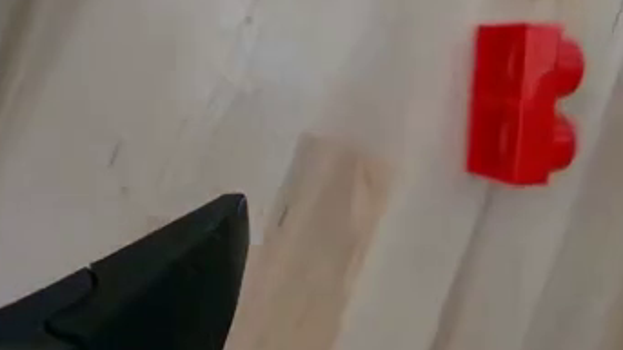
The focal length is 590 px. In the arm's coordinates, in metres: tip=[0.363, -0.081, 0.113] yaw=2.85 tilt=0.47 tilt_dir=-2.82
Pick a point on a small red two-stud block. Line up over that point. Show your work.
Small red two-stud block: pixel (524, 104)
Where the gripper would land: (287, 138)
Error right in the picture ~ 0.084 m
Error up in the picture ~ 0.013 m
Picture right, in the arm's axes = (cos(yaw), sin(yaw)) = (cos(2.85), sin(2.85)) = (-0.958, 0.287)
Picture up, in the arm's axes = (-sin(yaw), cos(yaw)) = (-0.287, -0.958)
Move = error right * picture right + error up * picture up = 0.084 * (-0.958, 0.287) + 0.013 * (-0.287, -0.958) = (-0.084, 0.012) m
New position = tip + move = (0.363, -0.081) + (-0.084, 0.012) = (0.279, -0.069) m
Length of the move = sqrt((-0.084)**2 + 0.012**2) = 0.085 m
Lined up before the move (within 0.02 m)? 0.085 >= 0.02, so no
